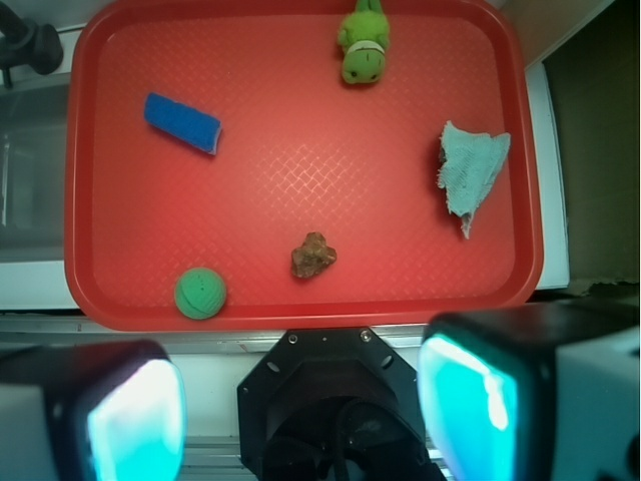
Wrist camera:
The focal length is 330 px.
The blue cloth has a depth from the camera of 10.1 inches.
Side to side, the width of the green ball is about 1.6 inches.
Seen from the camera, the green ball lies at a depth of 10.0 inches.
The distance between the camera and the green plush toy comes out to 10.3 inches.
